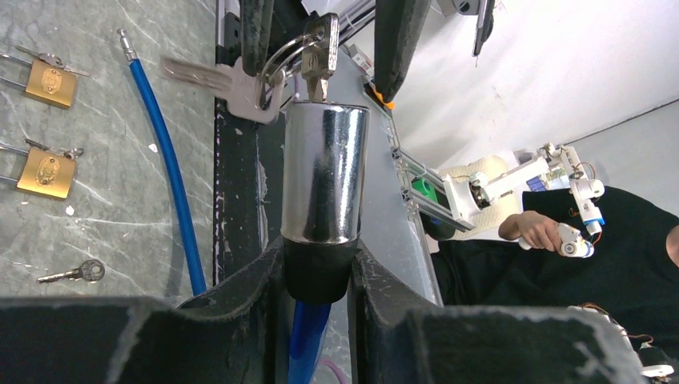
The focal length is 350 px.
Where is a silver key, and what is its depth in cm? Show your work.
Pixel: (234, 87)
Opposite edges: (161, 62), (281, 101)
Apparent size = √((281 - 161)² + (101 - 62)²) = 126 px
Actual size ≈ 16.4 cm
Distance = focal length × actual size / apparent size = 350 × 16.4 / 126 = 45.6 cm
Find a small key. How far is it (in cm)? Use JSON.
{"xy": [90, 271], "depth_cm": 28.1}
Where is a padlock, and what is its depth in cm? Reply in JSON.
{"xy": [48, 88], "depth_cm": 29.8}
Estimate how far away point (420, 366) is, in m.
0.04
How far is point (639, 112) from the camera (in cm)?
203.4
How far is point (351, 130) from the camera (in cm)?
9.3
